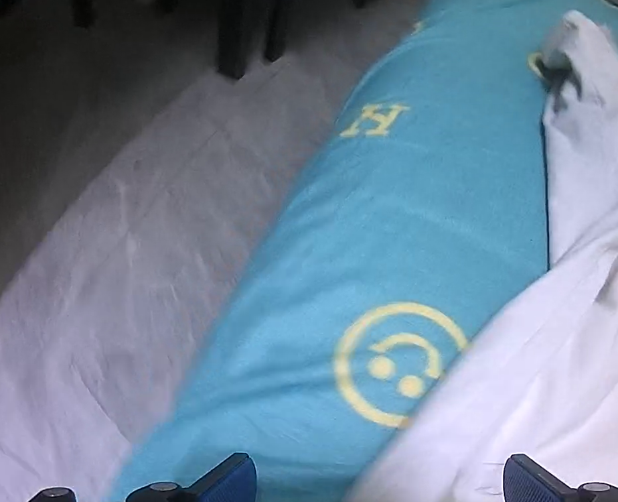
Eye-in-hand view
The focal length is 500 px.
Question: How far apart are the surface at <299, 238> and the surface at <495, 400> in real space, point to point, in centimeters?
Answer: 16.2cm.

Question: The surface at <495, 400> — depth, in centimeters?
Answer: 24.5cm.

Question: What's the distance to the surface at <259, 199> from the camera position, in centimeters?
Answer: 83.4cm.

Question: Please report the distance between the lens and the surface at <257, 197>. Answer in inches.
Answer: 32.9in.

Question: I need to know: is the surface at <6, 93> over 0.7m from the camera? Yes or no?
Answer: Yes.

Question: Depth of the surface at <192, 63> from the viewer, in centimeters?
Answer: 98.5cm.

